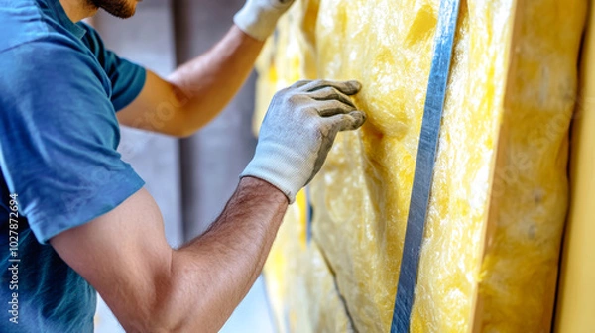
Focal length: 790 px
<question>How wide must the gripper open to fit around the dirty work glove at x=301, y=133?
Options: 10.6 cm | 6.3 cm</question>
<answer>10.6 cm</answer>
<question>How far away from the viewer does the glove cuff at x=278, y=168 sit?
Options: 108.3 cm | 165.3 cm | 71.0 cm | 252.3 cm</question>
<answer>108.3 cm</answer>
